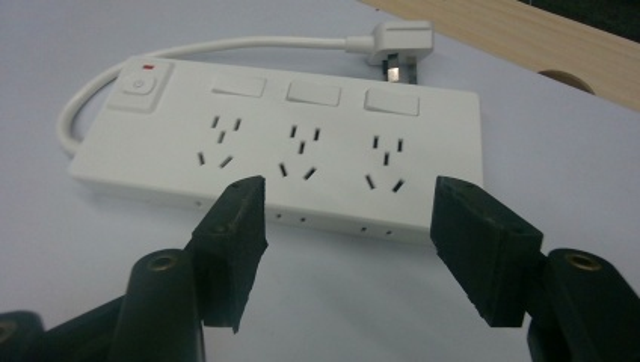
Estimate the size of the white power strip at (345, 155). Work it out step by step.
Actual size ≈ 21.0 cm
Edges: (95, 124), (481, 172)
Size in pixels = sqrt((481 - 95)^2 + (172 - 124)^2) = 389 px
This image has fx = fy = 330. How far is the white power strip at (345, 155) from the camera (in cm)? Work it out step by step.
Distance from the camera = focal length * actual size / size in pixels = 330 * 21.0 / 389 = 17.8 cm
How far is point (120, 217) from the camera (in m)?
0.19
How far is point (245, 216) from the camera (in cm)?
7.8
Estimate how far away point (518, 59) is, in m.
0.26
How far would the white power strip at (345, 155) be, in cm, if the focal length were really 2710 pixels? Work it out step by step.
Distance from the camera = focal length * actual size / size in pixels = 2710 * 21.0 / 389 = 146.3 cm
